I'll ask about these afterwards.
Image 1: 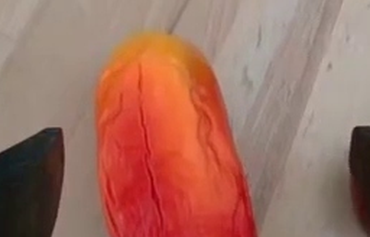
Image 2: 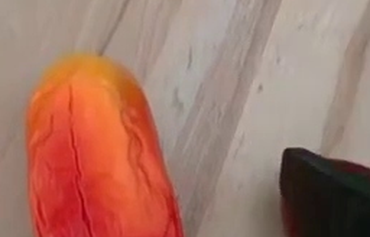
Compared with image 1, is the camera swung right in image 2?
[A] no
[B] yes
[B] yes
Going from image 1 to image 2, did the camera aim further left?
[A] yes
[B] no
[B] no
